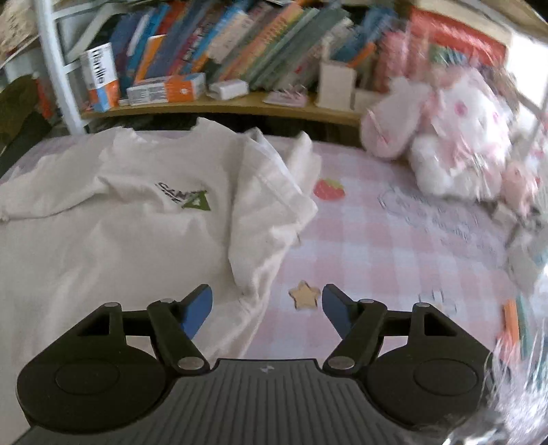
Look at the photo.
Of pixel x=139, y=135 and the pink plush toy at x=445, y=144, the more distant from the viewpoint is pixel x=139, y=135.
From the viewpoint, pixel x=236, y=161 is farther than the sheet at x=394, y=246 by approximately 3.1 in.
Relative to the camera, the shirt at x=113, y=240 sits at a depth of 9.4 in.
The nearer to the camera, of pixel x=453, y=120 and pixel x=109, y=124, is pixel x=453, y=120.
Pixel x=444, y=178 lies at roughly 9.6 in from the camera.
The camera's distance to pixel x=131, y=252 comes out to 9.0 in.
